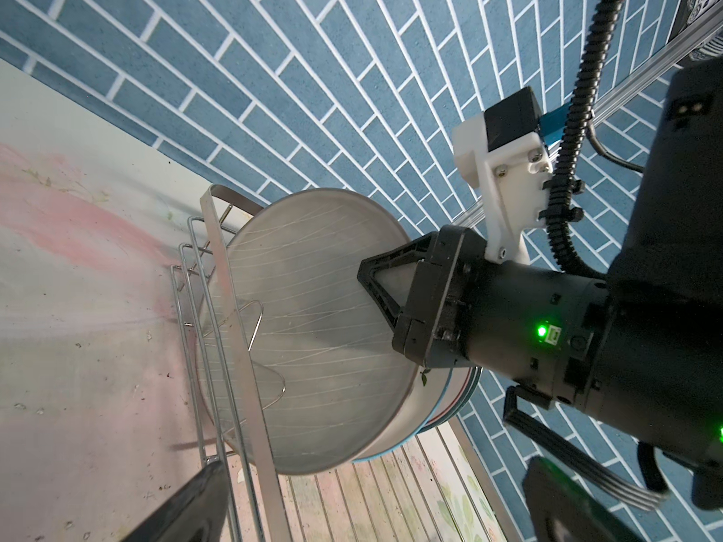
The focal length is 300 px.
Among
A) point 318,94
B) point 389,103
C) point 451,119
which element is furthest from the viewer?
point 451,119

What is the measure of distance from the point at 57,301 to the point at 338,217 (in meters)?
0.214

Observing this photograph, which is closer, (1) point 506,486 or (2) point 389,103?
(2) point 389,103

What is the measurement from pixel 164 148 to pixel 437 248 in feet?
1.590

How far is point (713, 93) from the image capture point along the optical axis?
0.078 meters

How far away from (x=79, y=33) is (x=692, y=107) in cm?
52.1

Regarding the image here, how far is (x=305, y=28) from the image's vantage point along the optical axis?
0.431m

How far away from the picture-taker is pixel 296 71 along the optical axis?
0.462 m

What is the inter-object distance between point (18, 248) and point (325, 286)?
22.3 centimetres

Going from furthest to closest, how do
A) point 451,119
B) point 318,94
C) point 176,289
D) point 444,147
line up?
point 444,147
point 451,119
point 318,94
point 176,289

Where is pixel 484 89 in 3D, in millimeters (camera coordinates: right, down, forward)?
(238, -321, 596)

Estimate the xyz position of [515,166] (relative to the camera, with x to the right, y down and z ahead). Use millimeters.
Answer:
(82, -51, 161)

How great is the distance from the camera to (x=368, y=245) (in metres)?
0.244

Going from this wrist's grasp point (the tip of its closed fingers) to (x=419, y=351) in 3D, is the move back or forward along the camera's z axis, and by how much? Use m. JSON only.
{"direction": "forward", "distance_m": 0.052}

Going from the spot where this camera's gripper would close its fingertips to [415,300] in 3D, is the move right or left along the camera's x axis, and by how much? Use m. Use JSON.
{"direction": "right", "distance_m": 0.023}

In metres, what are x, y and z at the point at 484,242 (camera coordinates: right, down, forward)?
(0.065, -0.013, 0.157)

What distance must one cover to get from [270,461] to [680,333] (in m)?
0.178

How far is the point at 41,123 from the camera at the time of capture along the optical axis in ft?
1.065

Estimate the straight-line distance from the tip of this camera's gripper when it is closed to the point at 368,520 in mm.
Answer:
283

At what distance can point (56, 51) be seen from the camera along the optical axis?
368 mm

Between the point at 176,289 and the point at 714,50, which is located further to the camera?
the point at 714,50

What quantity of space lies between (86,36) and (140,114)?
0.266 ft

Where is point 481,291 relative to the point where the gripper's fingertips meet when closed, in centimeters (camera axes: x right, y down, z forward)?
(5.6, -4.8, 5.9)

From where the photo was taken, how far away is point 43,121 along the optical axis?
1.080ft

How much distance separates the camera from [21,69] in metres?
0.369

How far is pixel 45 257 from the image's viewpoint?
0.810ft

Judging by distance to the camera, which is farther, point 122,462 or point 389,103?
point 389,103
